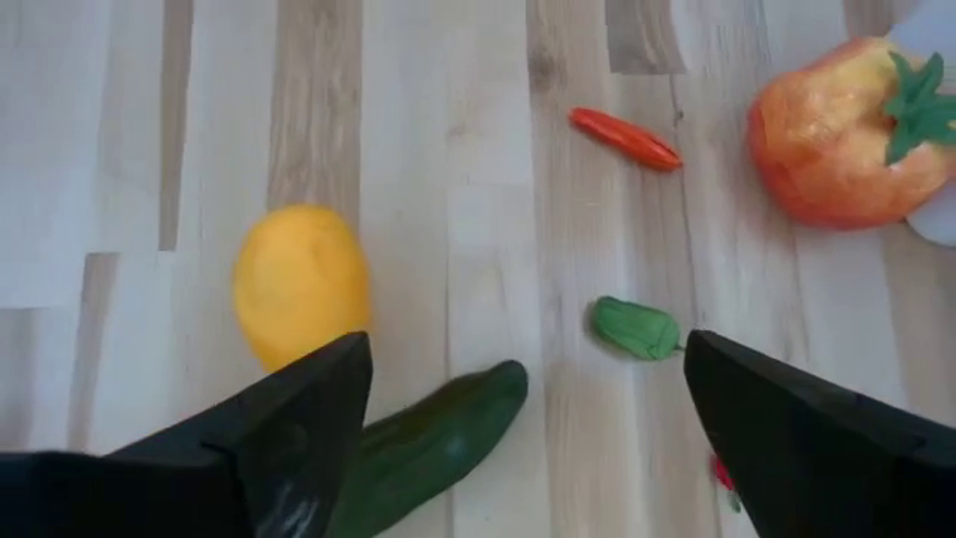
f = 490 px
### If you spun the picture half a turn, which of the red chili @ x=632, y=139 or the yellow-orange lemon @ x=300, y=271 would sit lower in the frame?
The red chili.

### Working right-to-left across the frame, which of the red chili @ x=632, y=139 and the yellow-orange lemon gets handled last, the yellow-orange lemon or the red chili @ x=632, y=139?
The yellow-orange lemon.

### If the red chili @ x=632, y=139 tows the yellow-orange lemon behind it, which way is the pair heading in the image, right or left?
Right.

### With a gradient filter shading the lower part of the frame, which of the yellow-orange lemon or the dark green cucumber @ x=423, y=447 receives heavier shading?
The dark green cucumber.

